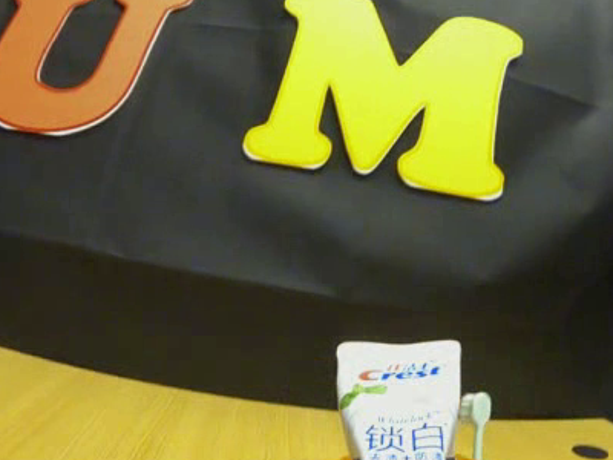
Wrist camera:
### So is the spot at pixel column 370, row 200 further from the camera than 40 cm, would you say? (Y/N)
Y.

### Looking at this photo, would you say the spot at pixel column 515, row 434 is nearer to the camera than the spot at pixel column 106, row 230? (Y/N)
Y.

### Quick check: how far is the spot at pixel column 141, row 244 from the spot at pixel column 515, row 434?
53.2 cm.

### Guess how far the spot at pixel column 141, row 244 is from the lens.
59.2 cm.

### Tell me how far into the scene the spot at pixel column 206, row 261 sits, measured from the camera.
59.8 cm.

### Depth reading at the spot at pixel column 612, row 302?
62.9 cm.

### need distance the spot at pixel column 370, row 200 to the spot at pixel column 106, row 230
34.0 cm.

